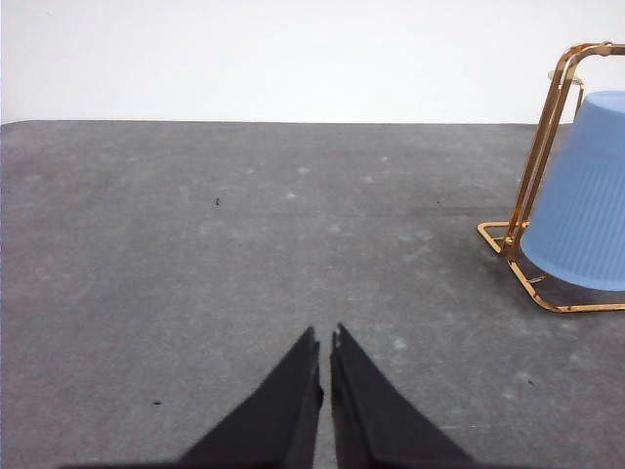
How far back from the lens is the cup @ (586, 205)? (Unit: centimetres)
27.6 centimetres.

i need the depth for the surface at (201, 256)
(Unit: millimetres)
The camera is 373 millimetres from the surface at (201, 256).

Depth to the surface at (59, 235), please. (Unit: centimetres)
Its depth is about 39.3 centimetres.

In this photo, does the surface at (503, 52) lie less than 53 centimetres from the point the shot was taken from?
no

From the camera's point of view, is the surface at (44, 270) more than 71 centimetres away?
no

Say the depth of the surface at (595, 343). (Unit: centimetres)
Approximately 30.2 centimetres.

